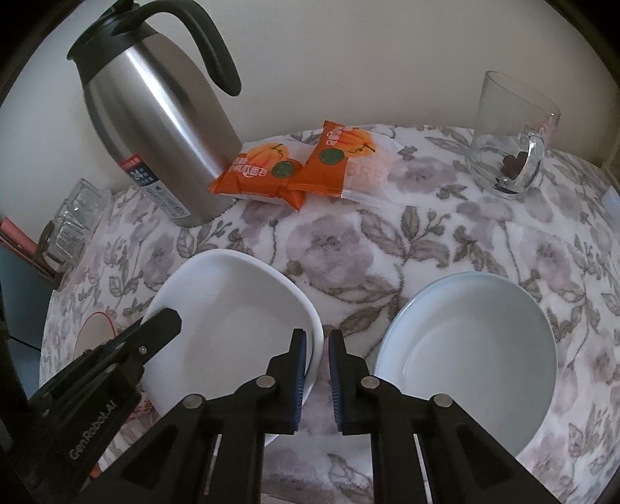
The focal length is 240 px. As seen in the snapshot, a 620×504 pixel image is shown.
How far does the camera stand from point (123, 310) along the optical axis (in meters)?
0.226

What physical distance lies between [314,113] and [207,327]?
304 millimetres

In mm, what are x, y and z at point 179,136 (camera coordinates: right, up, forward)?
(-119, 122, 161)

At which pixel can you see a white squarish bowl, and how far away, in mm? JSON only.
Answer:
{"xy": [233, 310], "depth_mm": 155}

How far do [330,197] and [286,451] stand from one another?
0.217 meters

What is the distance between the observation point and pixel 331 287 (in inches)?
7.12

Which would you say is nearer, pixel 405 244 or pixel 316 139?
pixel 405 244

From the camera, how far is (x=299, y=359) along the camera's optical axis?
0.092 m

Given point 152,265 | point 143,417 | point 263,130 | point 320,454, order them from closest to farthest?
point 320,454 → point 143,417 → point 152,265 → point 263,130

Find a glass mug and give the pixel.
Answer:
(512, 136)

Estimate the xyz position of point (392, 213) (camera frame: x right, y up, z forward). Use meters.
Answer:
(0.067, 0.051, 0.193)

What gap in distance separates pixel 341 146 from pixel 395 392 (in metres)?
0.193

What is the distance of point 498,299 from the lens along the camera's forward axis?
10.7 cm

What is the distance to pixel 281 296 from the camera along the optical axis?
128mm

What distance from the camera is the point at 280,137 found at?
289 millimetres

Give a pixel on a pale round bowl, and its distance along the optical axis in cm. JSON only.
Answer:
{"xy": [473, 349], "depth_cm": 11.6}

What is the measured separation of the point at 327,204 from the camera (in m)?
0.213

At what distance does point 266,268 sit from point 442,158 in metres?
0.227

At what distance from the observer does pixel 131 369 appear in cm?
8.0
